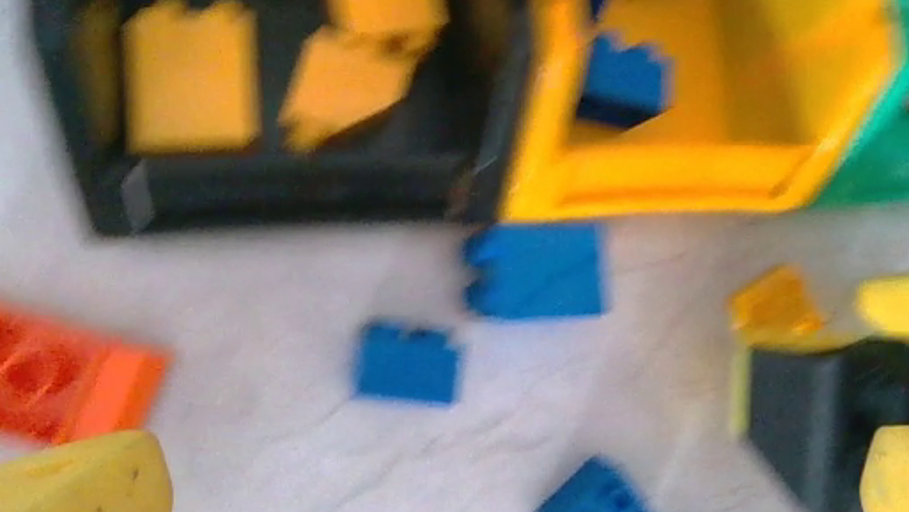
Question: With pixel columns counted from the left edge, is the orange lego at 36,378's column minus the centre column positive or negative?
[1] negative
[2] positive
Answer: 1

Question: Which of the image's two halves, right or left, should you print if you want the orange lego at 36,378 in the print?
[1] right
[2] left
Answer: 2

